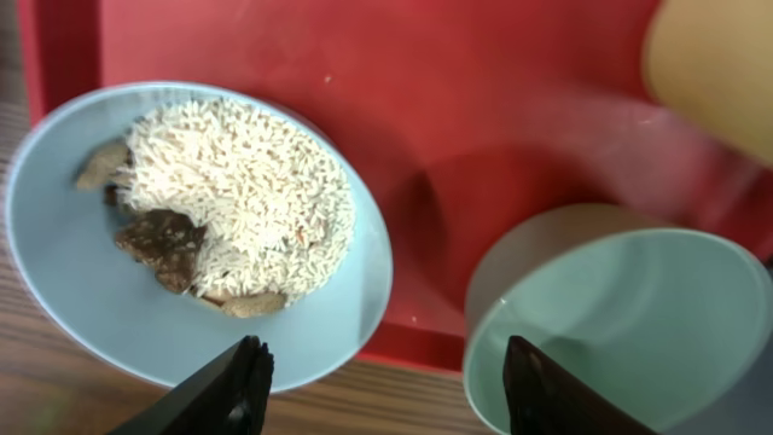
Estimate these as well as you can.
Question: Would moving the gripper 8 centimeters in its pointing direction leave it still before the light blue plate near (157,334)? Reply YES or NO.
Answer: NO

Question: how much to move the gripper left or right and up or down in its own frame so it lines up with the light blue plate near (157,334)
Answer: You'd move 9.0 centimeters left and 3.7 centimeters down.

